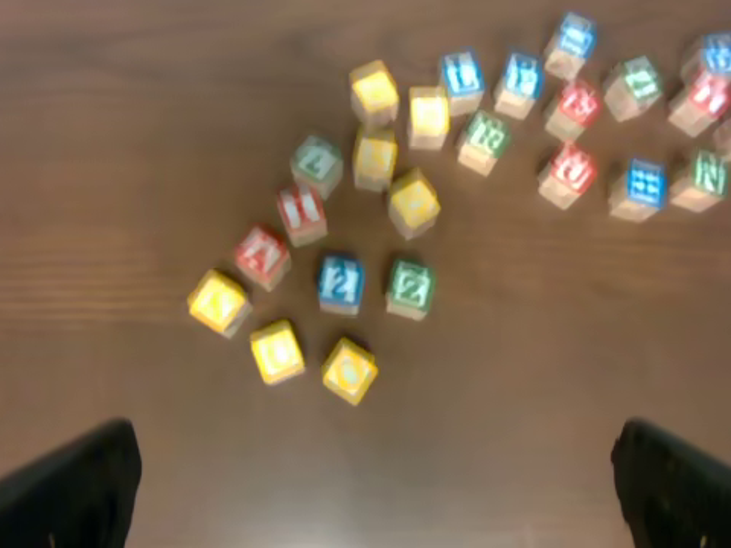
Prompt: Distance of the green block near 411,286 relative to the spot at 224,492? In centimeters, please. Reply in plain English.
Response: I'd say 19.9 centimeters.

Prompt: how far away is the spot at 465,408 from the camera in this shot
In centimeters, please. Reply in plain English.
Response: It's about 37.3 centimeters away.

